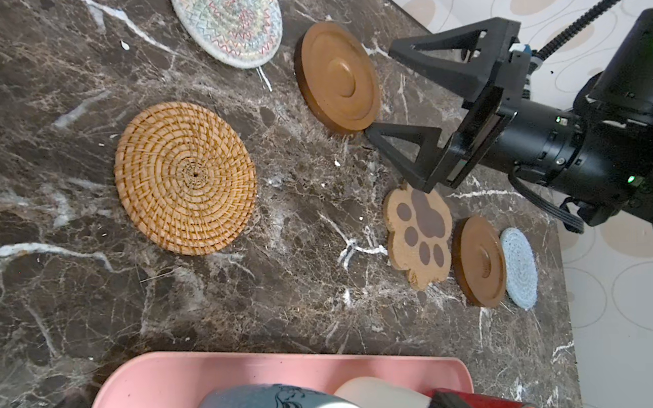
the pale blue-grey coaster at column 519, row 267 distance from viewpoint (centimetres):
56
front-most of the tan rattan coaster at column 185, row 177, point column 482, row 352:
tan rattan coaster at column 185, row 177
point column 86, row 72/point column 577, row 197 closer to camera:
point column 86, row 72
the pale blue-grey coaster at column 519, row 267 ↔ point column 86, row 72 distance (centimetres):
58
Euclidean point column 568, row 266–the tan rattan coaster at column 185, row 177 (centimetres):
76
